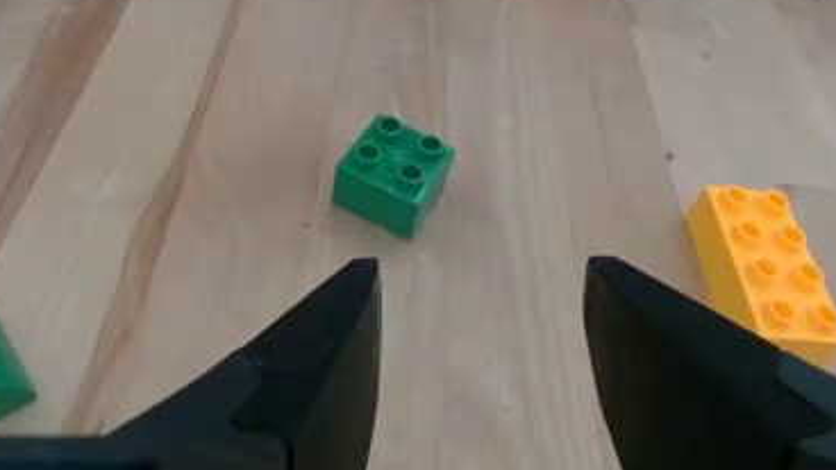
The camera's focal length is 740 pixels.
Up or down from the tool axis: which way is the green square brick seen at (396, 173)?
Down
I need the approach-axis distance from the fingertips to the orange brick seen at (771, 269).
11 cm
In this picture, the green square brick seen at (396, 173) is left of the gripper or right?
Left
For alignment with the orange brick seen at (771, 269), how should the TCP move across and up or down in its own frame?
10 cm right / 6 cm down
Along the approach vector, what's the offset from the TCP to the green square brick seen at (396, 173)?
12 cm
